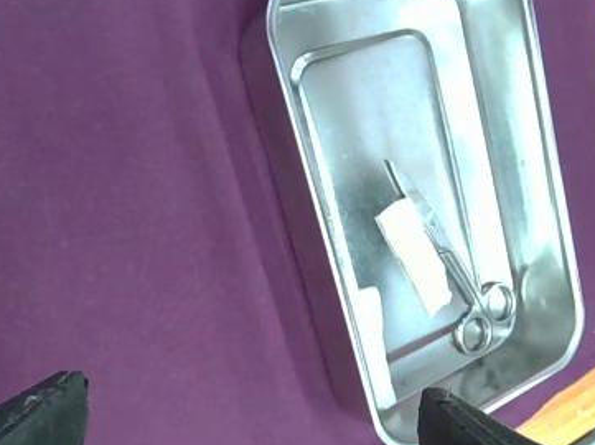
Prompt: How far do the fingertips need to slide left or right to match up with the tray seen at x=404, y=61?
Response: Roughly 7.9 cm to the right.

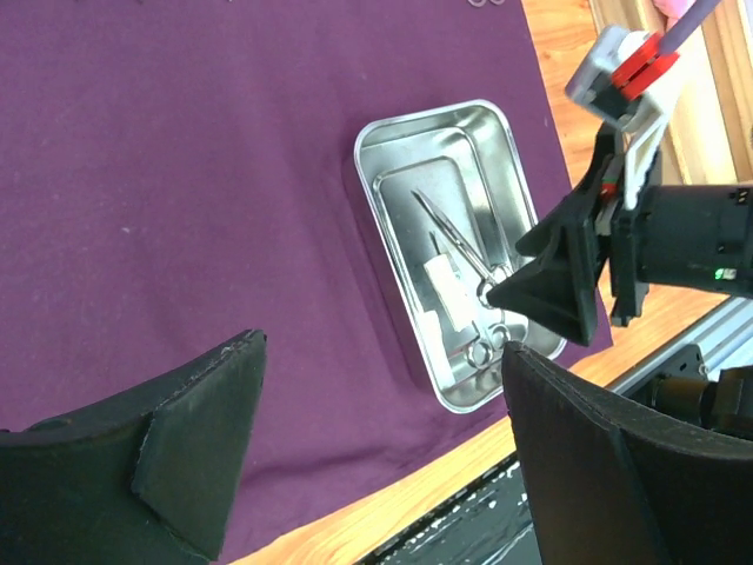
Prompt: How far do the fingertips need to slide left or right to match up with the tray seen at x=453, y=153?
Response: Roughly 6.0 cm to the right.

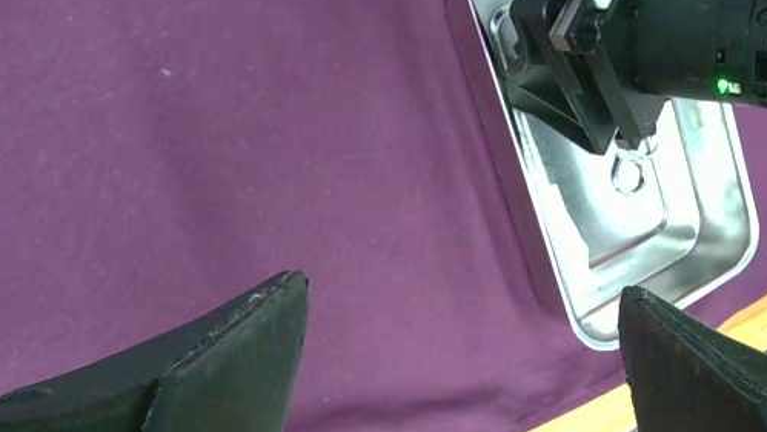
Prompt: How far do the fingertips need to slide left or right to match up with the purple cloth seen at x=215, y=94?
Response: Roughly 12.3 cm to the left.

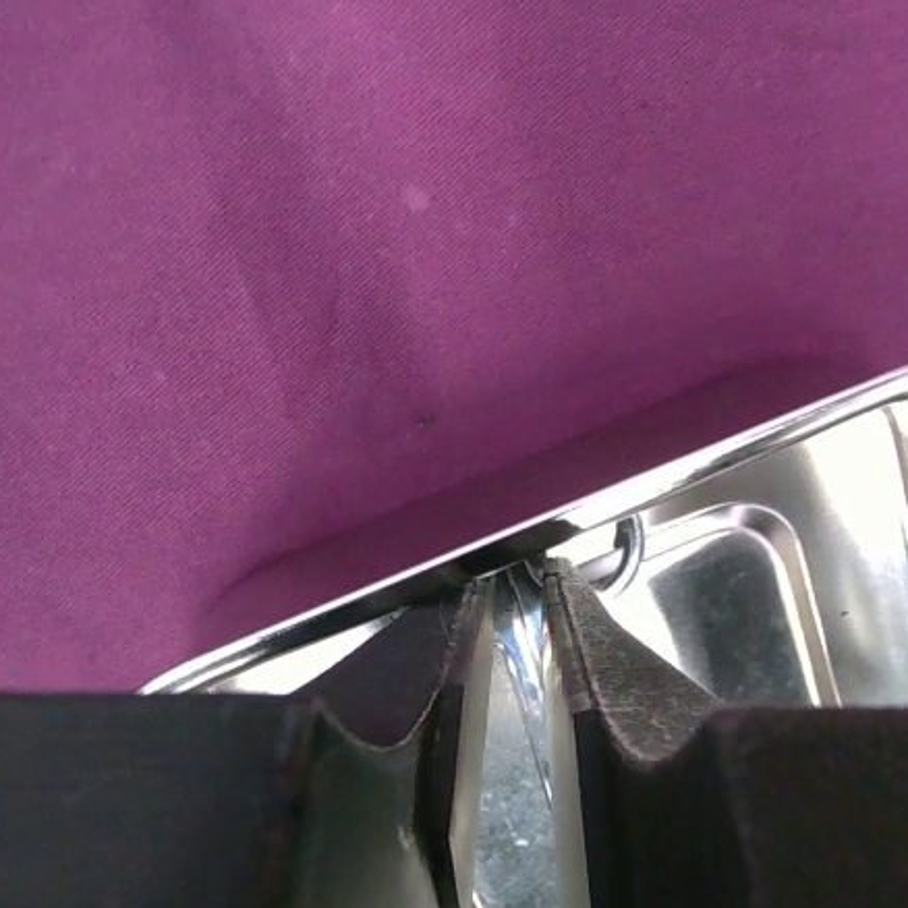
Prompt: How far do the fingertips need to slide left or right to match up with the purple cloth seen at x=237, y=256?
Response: Roughly 4.5 cm to the left.

